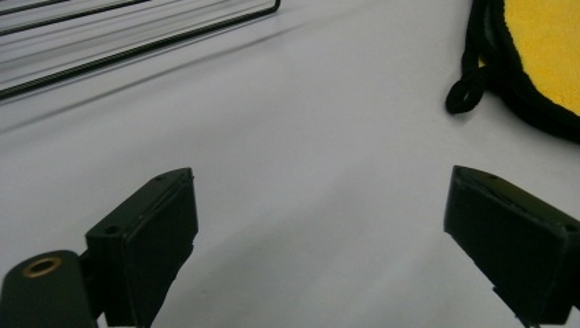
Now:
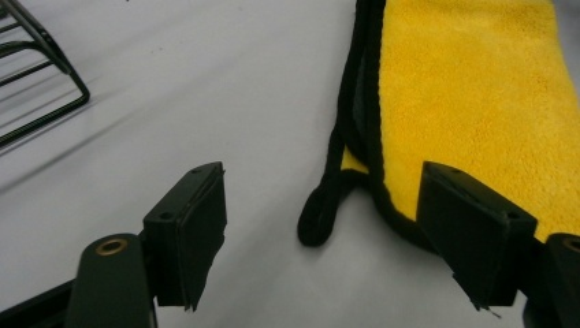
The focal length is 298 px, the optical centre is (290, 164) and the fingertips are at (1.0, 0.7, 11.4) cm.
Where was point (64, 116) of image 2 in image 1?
[258, 18]
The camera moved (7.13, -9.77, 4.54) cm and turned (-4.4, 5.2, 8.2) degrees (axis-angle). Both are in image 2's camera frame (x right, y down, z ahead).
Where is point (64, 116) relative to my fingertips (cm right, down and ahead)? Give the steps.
In image 1: (258, 18)
Lens distortion: small
With the camera's turn undone = (258, 18) rotated by (4.4, -5.2, -8.2) degrees = (205, -6)
Disparity in x = 205 − 64 = 141 px
Pixels from centre = 205 − 290 = -85 px
Depth = (focal length × move right − pixels from centre × move ahead) ÷ disparity = (298 × 7.13 − (-85) × 4.54) ÷ 141 = (2124.74 − (-385.9)) ÷ 141 = 2510.64 ÷ 141 = 17.8 cm
Right of the camera = (x − centre x) × depth ÷ focal length = (64 − 290) × 17.8 ÷ 298 = -13.5 cm
Down from the camera = (y − centre y) × depth ÷ focal length = (116 − 164) × 17.8 ÷ 298 = -2.9 cm
Offset = (right, down, depth) − fingertips = (-13.5, -2.9, 17.8) − (1.0, 0.7, 11.4) = (-14.5, -3.6, 6.4) cm
Would closing now pinch that exact spot? no
